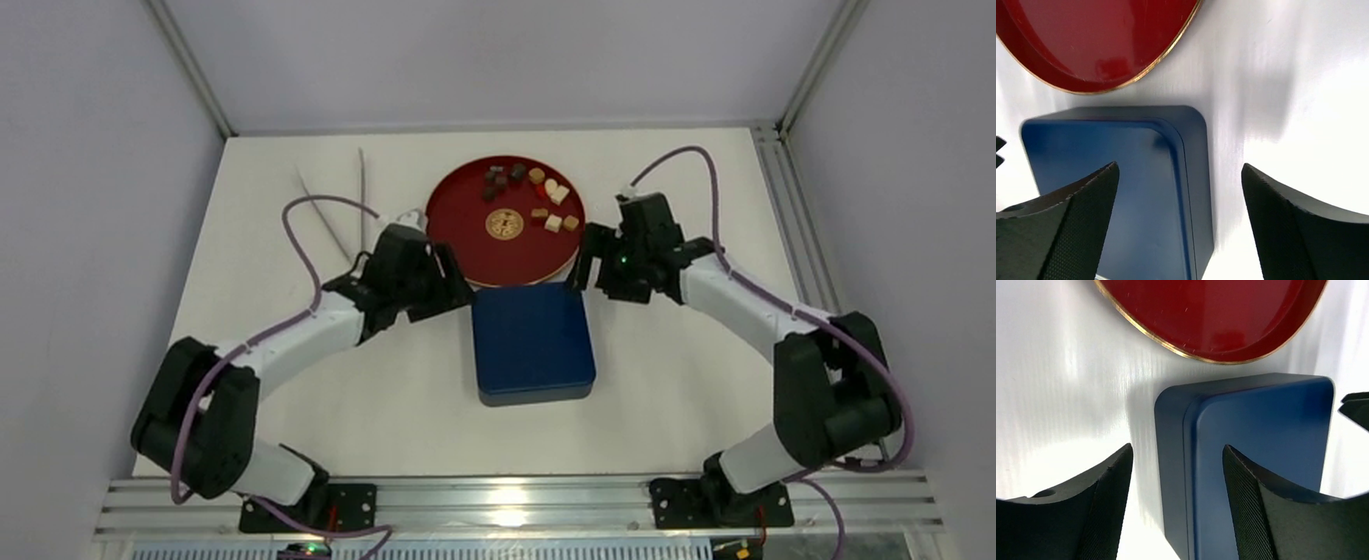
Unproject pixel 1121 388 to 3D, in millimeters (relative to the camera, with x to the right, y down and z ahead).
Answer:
(-50, -26, 190)

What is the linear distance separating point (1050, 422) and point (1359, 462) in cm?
56.5

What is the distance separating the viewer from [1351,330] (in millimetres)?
345

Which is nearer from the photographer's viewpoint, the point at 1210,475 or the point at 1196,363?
the point at 1210,475

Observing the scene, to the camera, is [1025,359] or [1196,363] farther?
[1196,363]

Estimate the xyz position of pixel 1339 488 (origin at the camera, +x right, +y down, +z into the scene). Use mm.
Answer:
(310, 136, 455)

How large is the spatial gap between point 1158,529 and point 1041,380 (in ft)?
0.596

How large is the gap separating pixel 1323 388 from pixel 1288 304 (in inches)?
4.22

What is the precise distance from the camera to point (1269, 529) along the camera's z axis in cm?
7.2

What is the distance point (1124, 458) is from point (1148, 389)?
0.306ft

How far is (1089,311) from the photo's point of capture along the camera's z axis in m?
0.165

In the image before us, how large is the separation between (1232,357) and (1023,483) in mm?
201

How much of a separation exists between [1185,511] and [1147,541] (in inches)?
3.14

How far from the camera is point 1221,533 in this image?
0.195 m

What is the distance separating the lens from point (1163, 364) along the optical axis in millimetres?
204

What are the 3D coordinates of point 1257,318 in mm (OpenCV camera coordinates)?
(78, -106, 241)

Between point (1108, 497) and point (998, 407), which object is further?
point (998, 407)

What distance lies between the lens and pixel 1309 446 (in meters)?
0.231

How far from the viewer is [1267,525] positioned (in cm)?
7.4

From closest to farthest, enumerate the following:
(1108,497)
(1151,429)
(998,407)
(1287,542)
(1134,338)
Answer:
1. (1287,542)
2. (1108,497)
3. (998,407)
4. (1134,338)
5. (1151,429)

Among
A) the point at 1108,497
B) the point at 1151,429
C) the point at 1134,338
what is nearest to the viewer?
the point at 1108,497

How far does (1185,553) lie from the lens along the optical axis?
20.5 centimetres

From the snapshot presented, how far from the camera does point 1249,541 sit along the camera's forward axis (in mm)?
93
